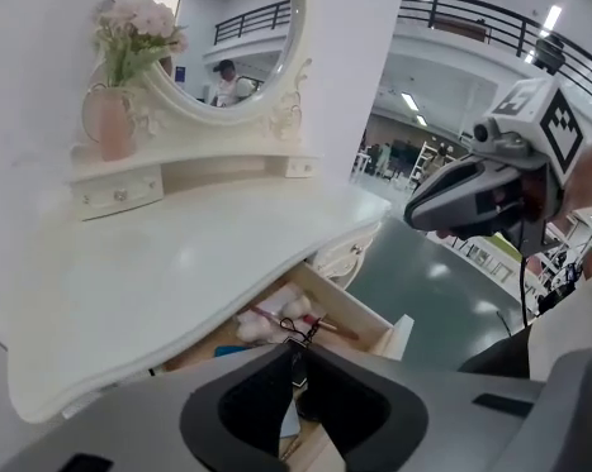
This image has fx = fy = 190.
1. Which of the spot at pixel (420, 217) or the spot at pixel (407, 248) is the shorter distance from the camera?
the spot at pixel (420, 217)
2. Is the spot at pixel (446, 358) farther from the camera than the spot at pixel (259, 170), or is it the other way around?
the spot at pixel (446, 358)
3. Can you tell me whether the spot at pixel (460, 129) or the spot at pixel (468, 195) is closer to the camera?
the spot at pixel (468, 195)
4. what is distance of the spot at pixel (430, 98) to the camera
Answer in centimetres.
316.4 centimeters
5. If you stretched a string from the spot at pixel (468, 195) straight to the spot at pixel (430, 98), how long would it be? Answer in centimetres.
504.4 centimeters
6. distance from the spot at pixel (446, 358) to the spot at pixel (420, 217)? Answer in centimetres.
165.0 centimeters
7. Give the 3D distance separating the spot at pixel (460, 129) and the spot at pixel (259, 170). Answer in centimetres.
538.7 centimeters
